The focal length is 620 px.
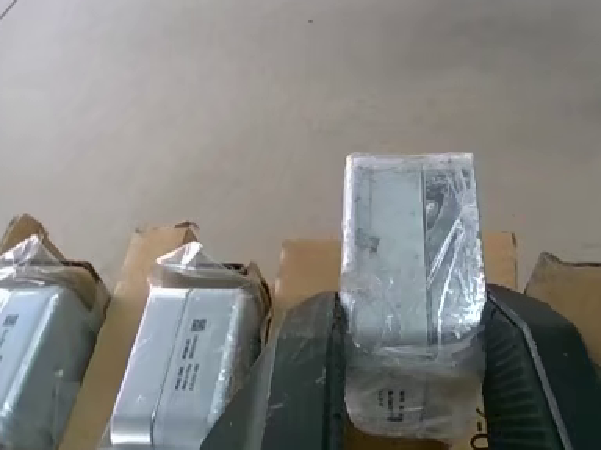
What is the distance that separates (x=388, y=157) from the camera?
0.108 m

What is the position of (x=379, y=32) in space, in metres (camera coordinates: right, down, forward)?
(0.033, -0.079, 0.259)

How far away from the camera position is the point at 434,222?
0.096 metres

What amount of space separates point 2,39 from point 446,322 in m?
0.275

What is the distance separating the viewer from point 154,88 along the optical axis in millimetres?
257

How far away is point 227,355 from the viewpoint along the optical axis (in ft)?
0.415

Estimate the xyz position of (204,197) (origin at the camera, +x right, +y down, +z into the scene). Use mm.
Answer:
(-32, -9, 214)

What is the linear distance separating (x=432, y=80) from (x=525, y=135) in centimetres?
4.4

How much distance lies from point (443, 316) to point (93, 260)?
142 mm

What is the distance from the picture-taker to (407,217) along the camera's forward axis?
0.097 metres

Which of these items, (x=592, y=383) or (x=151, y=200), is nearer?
(x=592, y=383)

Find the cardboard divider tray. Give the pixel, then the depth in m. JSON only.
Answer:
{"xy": [573, 299], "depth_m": 0.125}

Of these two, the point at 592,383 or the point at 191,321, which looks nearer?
the point at 592,383

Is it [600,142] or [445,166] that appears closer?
[445,166]

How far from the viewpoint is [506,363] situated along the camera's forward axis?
79 mm

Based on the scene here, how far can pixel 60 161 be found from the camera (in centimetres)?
23.6

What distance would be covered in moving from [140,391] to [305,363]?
6.1 cm

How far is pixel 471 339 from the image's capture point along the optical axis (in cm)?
8.7
